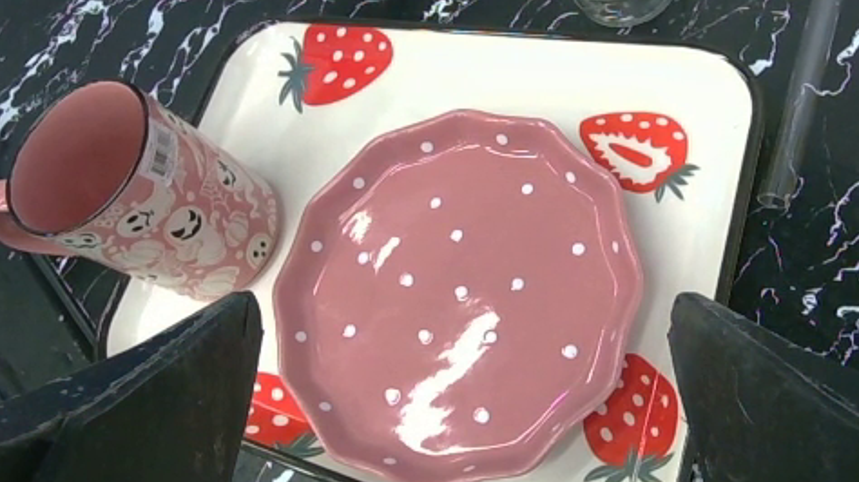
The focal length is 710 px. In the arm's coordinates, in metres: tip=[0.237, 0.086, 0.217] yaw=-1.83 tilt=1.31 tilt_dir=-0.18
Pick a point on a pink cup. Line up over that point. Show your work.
Pink cup: at (115, 182)
Where the gripper would land: (604, 433)
Offset right in the picture ≈ -0.199 m
Offset up in the picture ≈ 0.108 m
Picture right, in the arm's axes = (cos(yaw), sin(yaw)) = (cos(-1.83), sin(-1.83)) = (-0.256, -0.967)
Picture up, in the arm's axes = (-sin(yaw), cos(yaw)) = (0.967, -0.256)
Move = offset right × picture right + offset up × picture up = -0.199 × (-0.256, -0.967) + 0.108 × (0.967, -0.256) = (0.155, 0.165) m
Target = tip + move = (0.237, 0.086) + (0.155, 0.165) = (0.392, 0.251) m
Distance to move = √(0.155² + 0.165²) = 0.226 m
Lined up before moving (within 0.02 m)? 0.226 ≥ 0.02, so no
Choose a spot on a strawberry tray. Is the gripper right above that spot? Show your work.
Strawberry tray: at (305, 91)
Where the gripper would land: (604, 433)
Offset right in the picture ≈ -0.177 m
Offset up in the picture ≈ 0.226 m
Picture right, in the arm's axes = (cos(yaw), sin(yaw)) = (cos(-1.83), sin(-1.83)) = (-0.256, -0.967)
Picture up, in the arm's axes = (-sin(yaw), cos(yaw)) = (0.967, -0.256)
Move = offset right × picture right + offset up × picture up = -0.177 × (-0.256, -0.967) + 0.226 × (0.967, -0.256) = (0.264, 0.113) m
Target = tip + move = (0.237, 0.086) + (0.264, 0.113) = (0.501, 0.199) m
Distance to move = √(0.264² + 0.113²) = 0.287 m
Lined up (within 0.02 m)? 0.287 ≥ 0.02, so no
